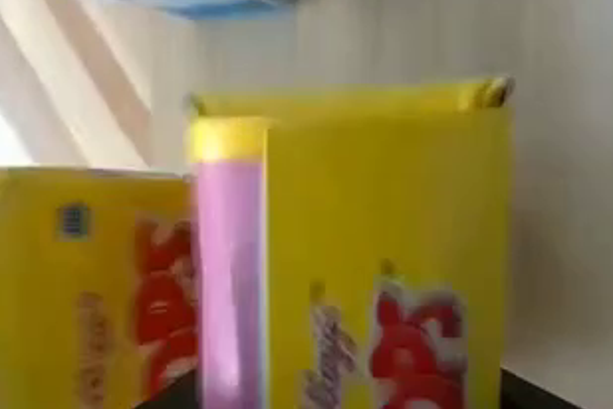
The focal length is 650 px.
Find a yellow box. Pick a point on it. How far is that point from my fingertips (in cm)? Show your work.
Where the fingertips would meet: pixel (357, 399), depth ≈ 11.0 cm
Yellow box: pixel (354, 181), depth ≈ 7.5 cm
Forward = object depth - fingertip depth = 7.5 - 11.0 = -3.5 cm
Right of the fingertips ≈ -0.4 cm
Down from the fingertips ≈ -3.1 cm
Distance = √(forward² + right² + down²) = √((-3.5)² + (-0.4)² + (-3.1)²) = 4.7 cm
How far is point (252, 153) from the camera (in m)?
0.075
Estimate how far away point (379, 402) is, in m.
0.079
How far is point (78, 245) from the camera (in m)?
0.116
